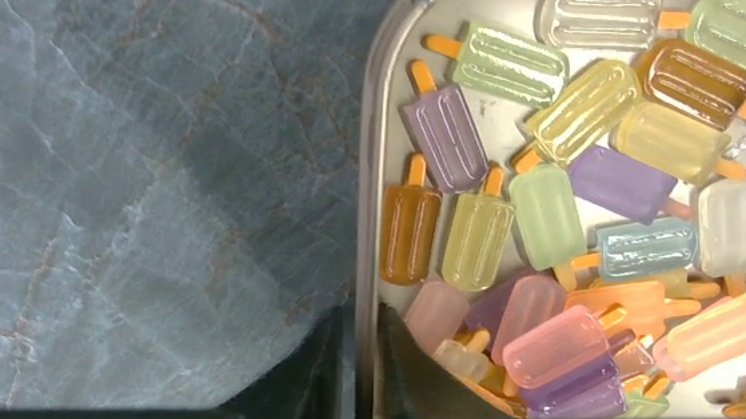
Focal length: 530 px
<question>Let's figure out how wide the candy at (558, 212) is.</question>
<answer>1.7 centimetres</answer>
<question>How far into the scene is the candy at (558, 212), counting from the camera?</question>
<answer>13.9 centimetres</answer>
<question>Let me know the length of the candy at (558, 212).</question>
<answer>2.9 centimetres</answer>
